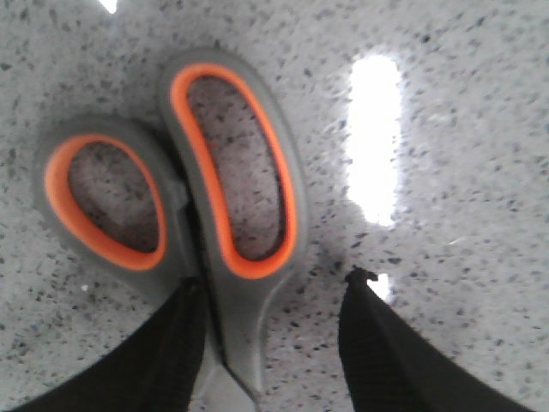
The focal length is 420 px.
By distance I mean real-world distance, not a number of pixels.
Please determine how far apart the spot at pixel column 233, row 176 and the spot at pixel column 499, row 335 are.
9.8 cm

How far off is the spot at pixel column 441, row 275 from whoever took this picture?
13.2 cm

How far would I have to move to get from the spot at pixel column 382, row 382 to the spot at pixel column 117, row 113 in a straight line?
10.0 cm

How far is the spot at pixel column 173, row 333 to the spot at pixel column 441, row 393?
4.9 cm

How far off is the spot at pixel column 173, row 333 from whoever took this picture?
8.3 cm

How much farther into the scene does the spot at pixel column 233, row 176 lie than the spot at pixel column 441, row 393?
6.3 cm

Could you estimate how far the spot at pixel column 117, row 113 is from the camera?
12.6 cm

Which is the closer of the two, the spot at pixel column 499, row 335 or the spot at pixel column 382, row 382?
the spot at pixel column 382, row 382

